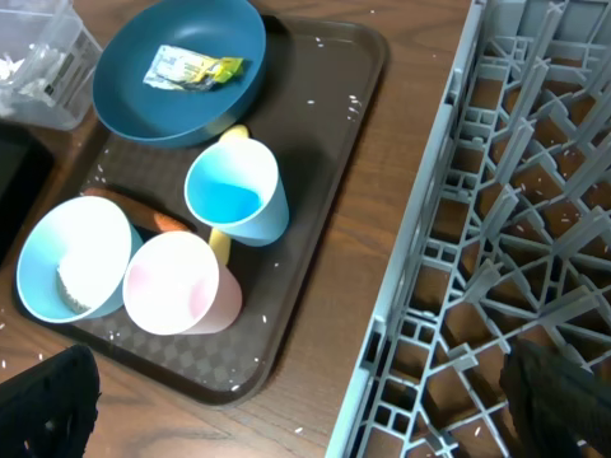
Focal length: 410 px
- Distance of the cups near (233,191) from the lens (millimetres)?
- ~367 millimetres.
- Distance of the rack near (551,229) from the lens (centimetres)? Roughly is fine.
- ~34 centimetres.
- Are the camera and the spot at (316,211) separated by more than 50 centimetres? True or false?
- False.
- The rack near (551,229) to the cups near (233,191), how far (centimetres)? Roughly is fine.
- ~27 centimetres.
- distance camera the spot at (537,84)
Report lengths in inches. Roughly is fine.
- ~12 inches.
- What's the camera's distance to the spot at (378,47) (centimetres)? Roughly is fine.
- ~43 centimetres.
